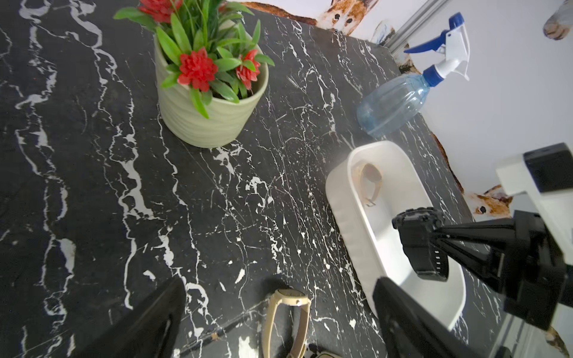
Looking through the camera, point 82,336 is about 15.3 centimeters away.
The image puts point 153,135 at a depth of 22.4 centimeters.
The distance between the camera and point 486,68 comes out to 49.2 centimeters.
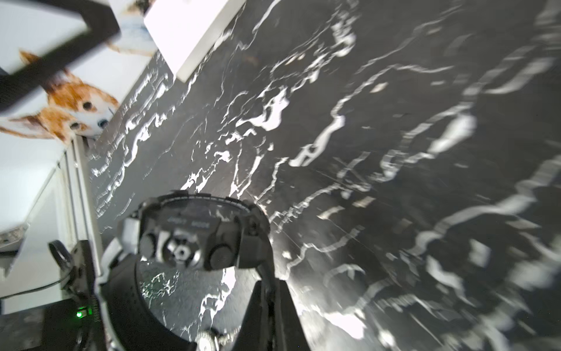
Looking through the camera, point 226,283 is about 17.0 centimeters away.
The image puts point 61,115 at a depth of 34.1 centimeters.
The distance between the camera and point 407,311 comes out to 11.4 centimeters.
